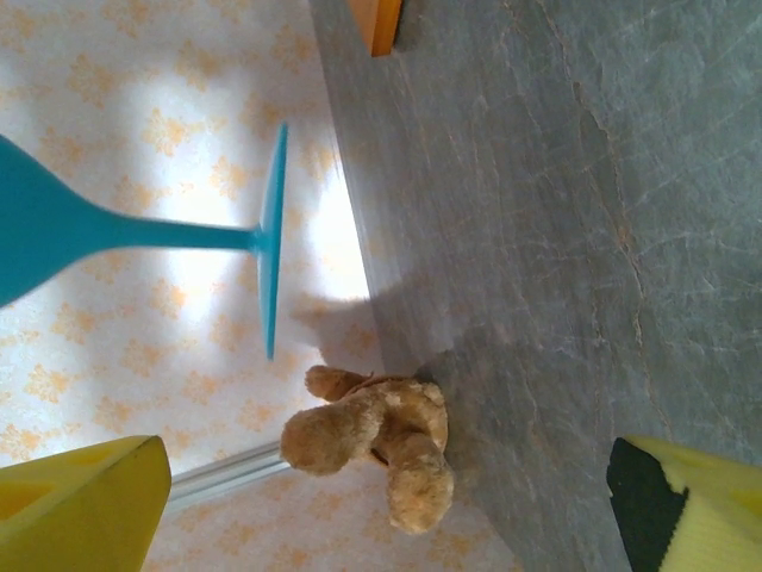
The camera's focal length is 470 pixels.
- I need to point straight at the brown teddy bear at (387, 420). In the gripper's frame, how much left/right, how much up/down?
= 0.007 m right; 0.260 m down
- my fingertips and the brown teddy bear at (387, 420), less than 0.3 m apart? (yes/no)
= no
